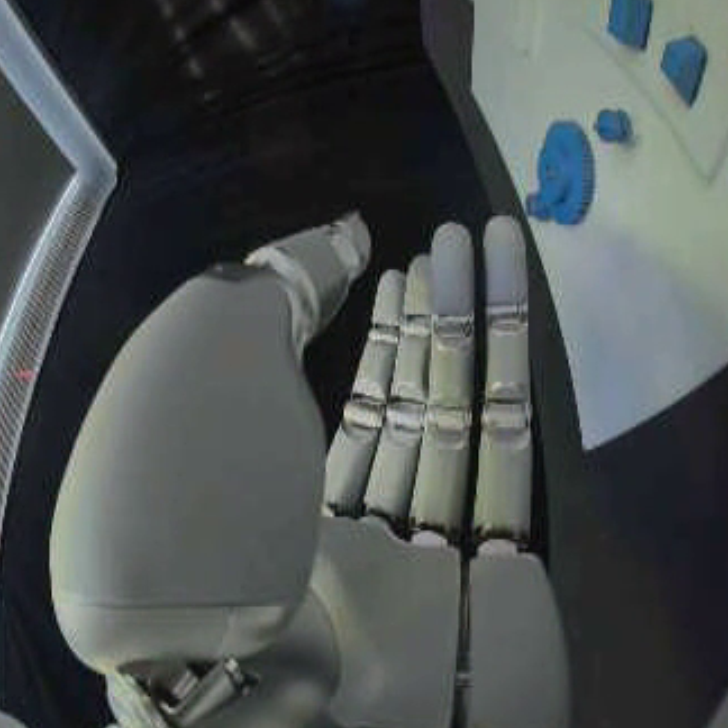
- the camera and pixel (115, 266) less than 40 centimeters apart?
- Nope
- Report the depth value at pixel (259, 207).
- Roughly 83.4 centimeters.
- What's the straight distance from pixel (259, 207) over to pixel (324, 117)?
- Around 37.6 centimeters.
